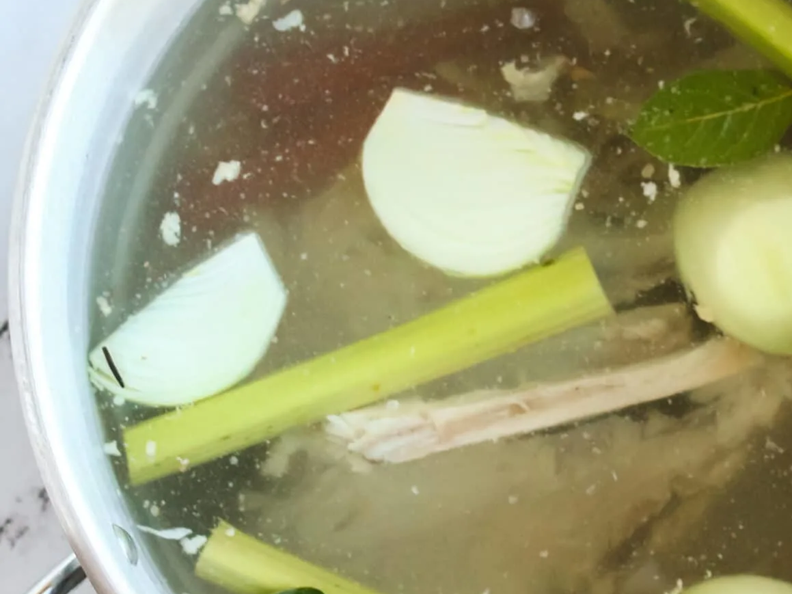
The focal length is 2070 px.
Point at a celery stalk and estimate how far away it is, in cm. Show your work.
Position in the image: (371, 367)
Endpoints: (126, 461), (598, 283)
Size in pixels = √((598 − 126)² + (461 − 283)²) = 504 px
Actual size ≈ 17.8 cm
Depth = focal length × actual size / size in pixels = 2070 × 17.8 / 504 = 73.1 cm
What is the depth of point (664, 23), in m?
0.753
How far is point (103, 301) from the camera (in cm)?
72.9
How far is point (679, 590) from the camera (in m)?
0.727
